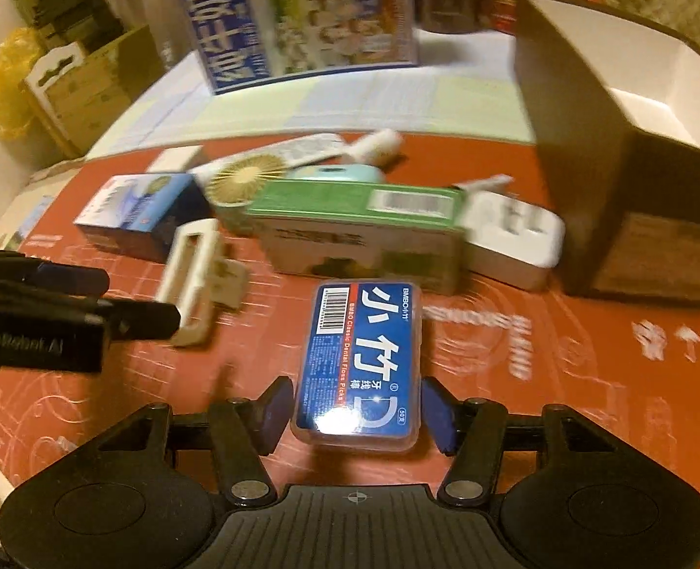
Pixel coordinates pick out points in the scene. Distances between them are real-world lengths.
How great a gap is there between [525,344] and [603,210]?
83 millimetres

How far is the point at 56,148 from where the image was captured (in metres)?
1.054

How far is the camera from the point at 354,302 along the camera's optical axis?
0.150m

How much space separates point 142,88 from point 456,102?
116.5cm

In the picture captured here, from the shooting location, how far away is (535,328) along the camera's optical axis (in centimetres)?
18.5

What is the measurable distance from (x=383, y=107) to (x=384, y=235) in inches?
8.79

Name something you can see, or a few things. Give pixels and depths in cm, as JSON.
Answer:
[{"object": "blue dental floss pick box", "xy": [363, 364], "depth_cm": 13.3}, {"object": "white plug", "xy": [514, 243], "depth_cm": 18.8}]

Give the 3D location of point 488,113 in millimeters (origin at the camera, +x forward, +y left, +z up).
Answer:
(315, -135, 170)

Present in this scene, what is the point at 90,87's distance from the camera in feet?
2.851

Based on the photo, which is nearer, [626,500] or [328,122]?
[626,500]

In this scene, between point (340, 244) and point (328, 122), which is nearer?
point (340, 244)

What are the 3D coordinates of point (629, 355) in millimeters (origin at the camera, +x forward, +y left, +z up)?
(163, -161, -39)

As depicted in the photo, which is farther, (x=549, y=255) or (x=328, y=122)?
(x=328, y=122)

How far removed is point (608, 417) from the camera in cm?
14.7

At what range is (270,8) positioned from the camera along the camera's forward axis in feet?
1.078

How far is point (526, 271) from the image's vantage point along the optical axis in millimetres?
187

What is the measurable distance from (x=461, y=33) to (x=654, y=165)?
1.624ft

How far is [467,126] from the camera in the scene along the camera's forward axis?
1.002ft
